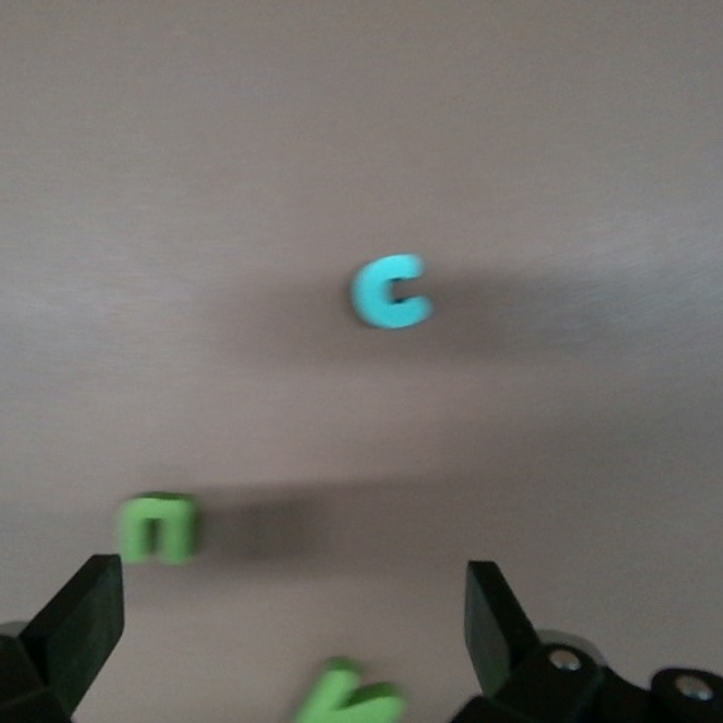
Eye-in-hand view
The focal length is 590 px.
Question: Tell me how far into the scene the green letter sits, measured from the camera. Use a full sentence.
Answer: The range from the camera to the green letter is 21.3 cm.

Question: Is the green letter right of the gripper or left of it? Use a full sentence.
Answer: For alignment with the green letter, the direction of travel is left.

